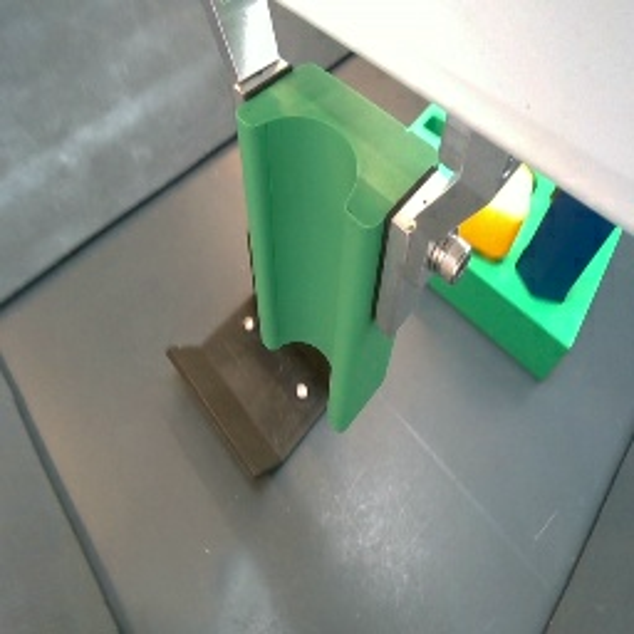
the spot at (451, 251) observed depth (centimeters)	10
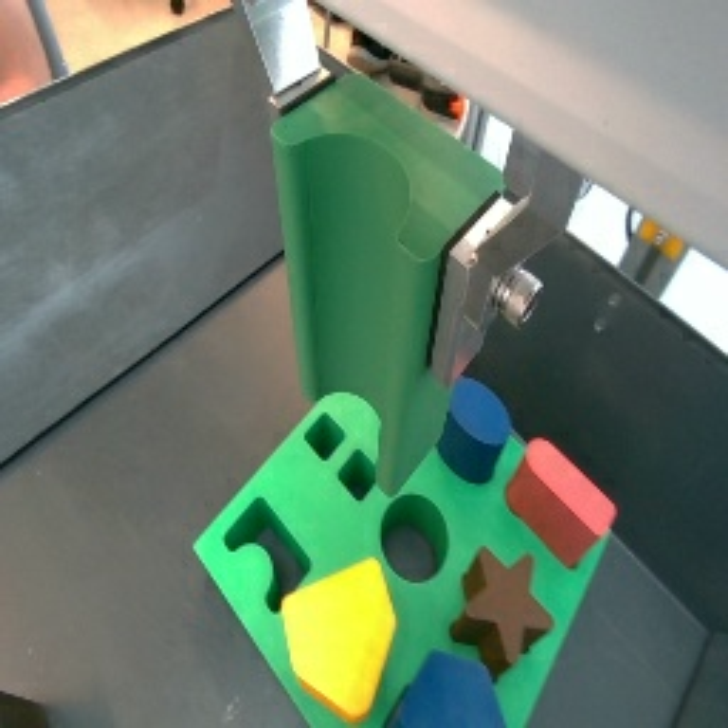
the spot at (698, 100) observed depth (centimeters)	6
